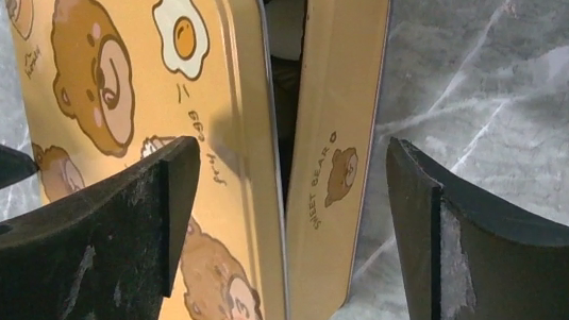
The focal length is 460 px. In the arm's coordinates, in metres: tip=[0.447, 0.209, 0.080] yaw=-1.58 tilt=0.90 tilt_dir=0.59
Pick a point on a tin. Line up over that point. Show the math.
Tin: at (341, 73)
Spot straight below the gripper: (327, 136)
Gap right in the image ~ 0.001 m
Gap up in the image ~ 0.022 m
Image right, in the arm's axes = (cos(yaw), sin(yaw)) = (cos(-1.58), sin(-1.58)) = (-0.009, -1.000)
Image up, in the arm's axes = (-sin(yaw), cos(yaw)) = (1.000, -0.009)
Move = gap right * image right + gap up * image up = 0.001 * (-0.009, -1.000) + 0.022 * (1.000, -0.009) = (0.022, -0.001) m
Goal = tip + move = (0.447, 0.209) + (0.022, -0.001) = (0.469, 0.208) m
Distance to move = sqrt(0.022**2 + (-0.001)**2) = 0.022 m
Lined up to begin with (within 0.02 m)? 0.022 >= 0.02, so no
